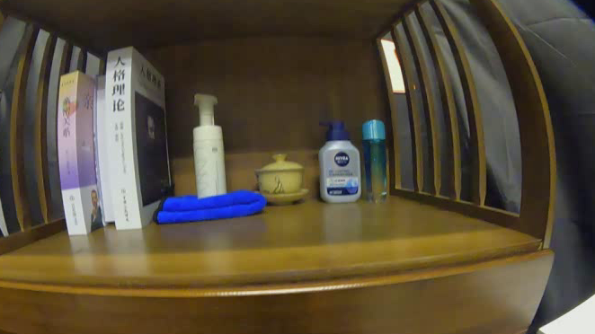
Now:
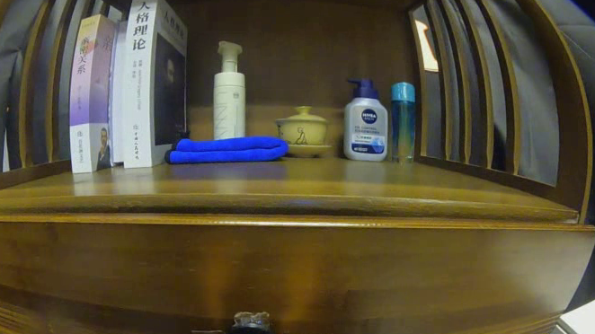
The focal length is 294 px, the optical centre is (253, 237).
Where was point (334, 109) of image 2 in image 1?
[310, 151]
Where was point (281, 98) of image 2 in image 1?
[258, 142]
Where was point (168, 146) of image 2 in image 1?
[155, 206]
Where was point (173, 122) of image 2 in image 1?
[157, 178]
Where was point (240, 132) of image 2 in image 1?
[221, 186]
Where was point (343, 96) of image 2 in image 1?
[318, 136]
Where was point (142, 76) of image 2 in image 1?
[124, 139]
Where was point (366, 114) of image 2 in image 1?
[338, 157]
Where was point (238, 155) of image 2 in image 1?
[221, 213]
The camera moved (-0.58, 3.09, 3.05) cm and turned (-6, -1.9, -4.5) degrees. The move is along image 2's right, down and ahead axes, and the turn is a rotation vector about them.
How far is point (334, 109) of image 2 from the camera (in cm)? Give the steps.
Same point in image 1: (310, 151)
Lens distortion: too large to triangulate
Depth ≈ 43.0 cm
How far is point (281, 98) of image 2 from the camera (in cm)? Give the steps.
Same point in image 1: (258, 142)
Lens distortion: too large to triangulate
Depth ≈ 42.9 cm
